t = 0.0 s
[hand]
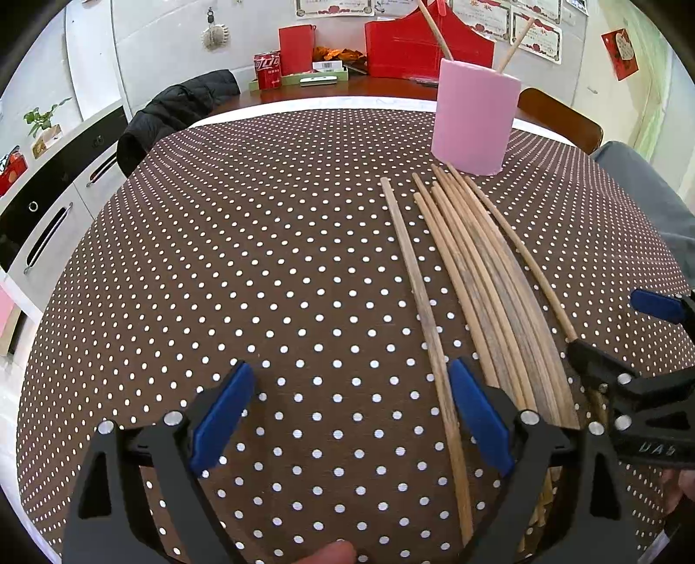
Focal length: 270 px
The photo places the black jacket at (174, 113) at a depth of forty-two centimetres.
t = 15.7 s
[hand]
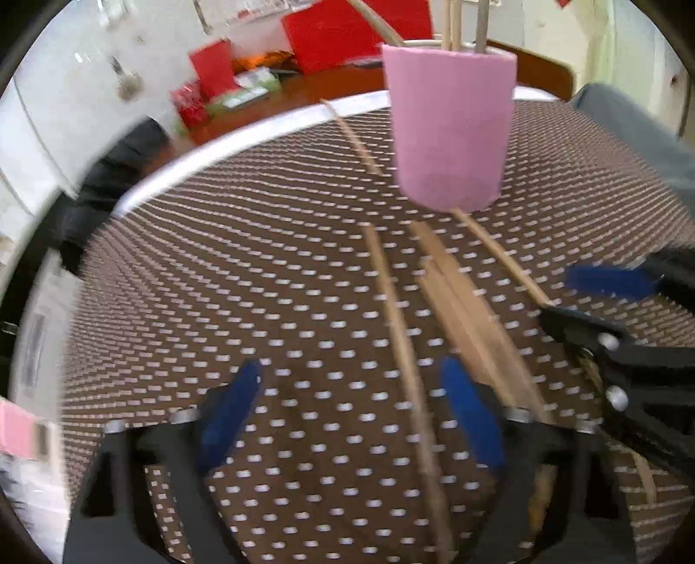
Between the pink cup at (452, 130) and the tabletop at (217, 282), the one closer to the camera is the pink cup.
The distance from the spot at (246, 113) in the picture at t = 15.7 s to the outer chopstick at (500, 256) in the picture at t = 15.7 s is fifty centimetres.
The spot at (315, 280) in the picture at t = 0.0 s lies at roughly fifteen centimetres from the camera.
